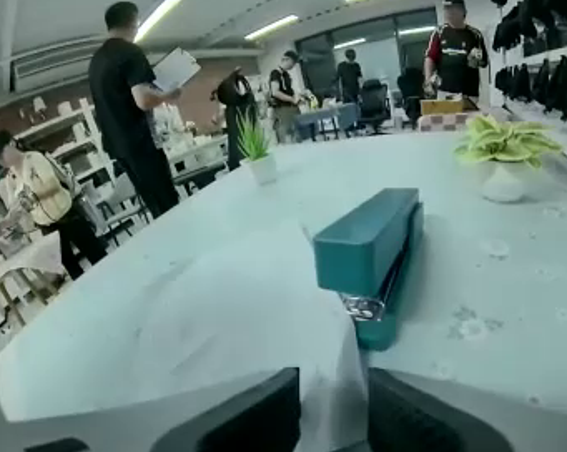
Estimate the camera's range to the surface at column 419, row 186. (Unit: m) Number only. 0.267
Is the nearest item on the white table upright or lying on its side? It is upright.
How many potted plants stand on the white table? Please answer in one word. Two
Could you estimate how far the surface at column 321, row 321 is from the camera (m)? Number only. 0.143
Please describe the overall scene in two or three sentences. A teal stapler and two potted plants rest on a pale, round-edged table in front of a dark gripper. Behind the table, several people are standing in a bright indoor workspace with shelves, chairs and other tables. Long ceiling lights illuminate the room, and dark items hang along the wall on the right.
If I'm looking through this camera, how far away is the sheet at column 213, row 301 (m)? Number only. 0.196
